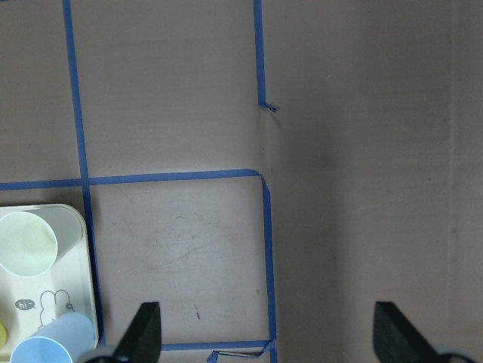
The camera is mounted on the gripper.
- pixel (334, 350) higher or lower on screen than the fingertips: lower
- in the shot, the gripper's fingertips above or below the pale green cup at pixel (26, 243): below
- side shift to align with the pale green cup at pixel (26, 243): 0.29 m to the left
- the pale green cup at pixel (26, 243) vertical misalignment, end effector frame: 0.05 m down
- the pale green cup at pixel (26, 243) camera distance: 0.44 m
